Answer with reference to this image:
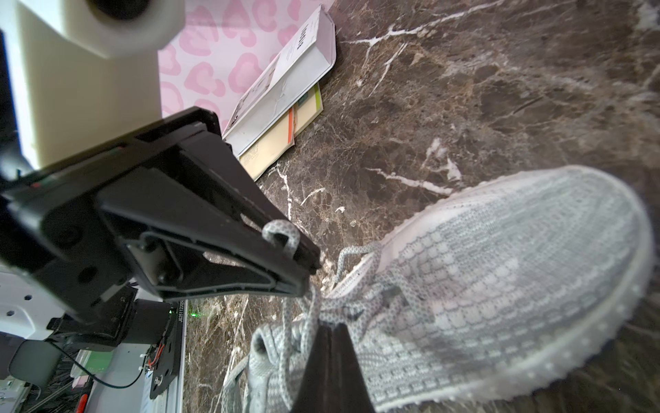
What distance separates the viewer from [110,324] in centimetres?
34.0

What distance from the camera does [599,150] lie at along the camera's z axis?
0.12m

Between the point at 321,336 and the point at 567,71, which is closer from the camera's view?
the point at 321,336

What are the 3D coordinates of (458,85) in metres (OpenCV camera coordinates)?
(0.115, -0.099, 0.203)

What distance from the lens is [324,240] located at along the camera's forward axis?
241mm

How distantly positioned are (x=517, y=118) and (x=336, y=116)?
0.21 metres

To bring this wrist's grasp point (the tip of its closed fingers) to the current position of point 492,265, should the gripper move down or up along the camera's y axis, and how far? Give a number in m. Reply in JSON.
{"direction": "up", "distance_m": 0.026}

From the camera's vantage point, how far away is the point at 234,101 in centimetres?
57.0

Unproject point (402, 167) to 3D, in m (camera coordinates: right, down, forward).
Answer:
(0.068, -0.034, 0.210)

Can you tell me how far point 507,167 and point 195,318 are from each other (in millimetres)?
443

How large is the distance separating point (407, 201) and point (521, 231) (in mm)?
94

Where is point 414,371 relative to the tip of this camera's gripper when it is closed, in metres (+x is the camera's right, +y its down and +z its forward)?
(0.039, 0.020, 0.011)

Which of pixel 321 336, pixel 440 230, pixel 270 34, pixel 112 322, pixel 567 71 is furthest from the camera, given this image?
pixel 270 34

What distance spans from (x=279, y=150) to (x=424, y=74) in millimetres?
227

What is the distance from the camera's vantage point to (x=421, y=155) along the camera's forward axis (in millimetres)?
201

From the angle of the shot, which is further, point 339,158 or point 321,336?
point 339,158

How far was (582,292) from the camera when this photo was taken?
0.09m

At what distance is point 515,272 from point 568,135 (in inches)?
3.88

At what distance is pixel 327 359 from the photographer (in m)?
0.07

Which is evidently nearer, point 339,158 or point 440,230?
point 440,230

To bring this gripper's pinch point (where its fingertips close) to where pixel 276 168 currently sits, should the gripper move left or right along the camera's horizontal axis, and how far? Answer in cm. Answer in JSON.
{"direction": "left", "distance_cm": 8.4}

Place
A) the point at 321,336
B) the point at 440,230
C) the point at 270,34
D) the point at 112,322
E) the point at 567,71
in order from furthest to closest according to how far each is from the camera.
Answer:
1. the point at 270,34
2. the point at 112,322
3. the point at 567,71
4. the point at 440,230
5. the point at 321,336

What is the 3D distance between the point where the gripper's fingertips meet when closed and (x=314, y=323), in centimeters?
0.8

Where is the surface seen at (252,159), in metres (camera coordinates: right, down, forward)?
(-0.142, -0.083, 0.436)

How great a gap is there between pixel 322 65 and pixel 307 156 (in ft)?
0.44

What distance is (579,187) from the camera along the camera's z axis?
0.313 ft

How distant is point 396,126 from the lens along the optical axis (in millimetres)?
234
